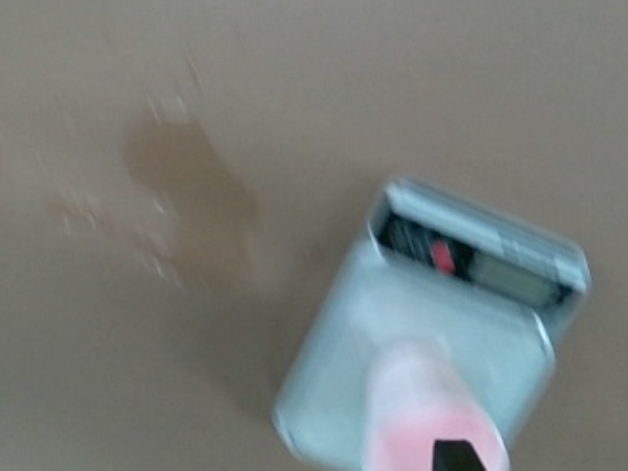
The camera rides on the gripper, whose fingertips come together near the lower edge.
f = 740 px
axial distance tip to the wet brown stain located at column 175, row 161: 32.7 centimeters
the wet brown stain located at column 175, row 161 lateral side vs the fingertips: Left
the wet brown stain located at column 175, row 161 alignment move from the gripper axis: 4.9 centimeters to the left and 4.2 centimeters up
